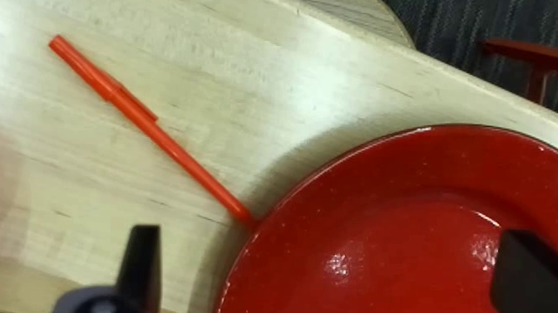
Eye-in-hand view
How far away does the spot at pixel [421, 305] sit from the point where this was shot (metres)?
0.366m.
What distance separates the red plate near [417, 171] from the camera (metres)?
0.331m.
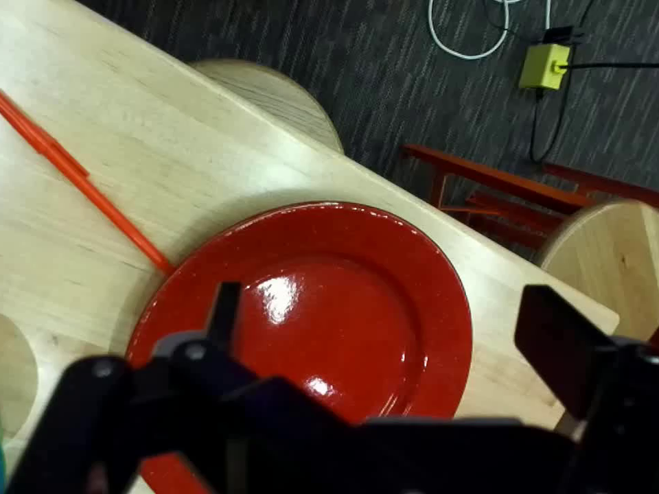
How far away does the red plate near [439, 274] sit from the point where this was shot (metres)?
0.360m.
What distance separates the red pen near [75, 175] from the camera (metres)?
0.277m.
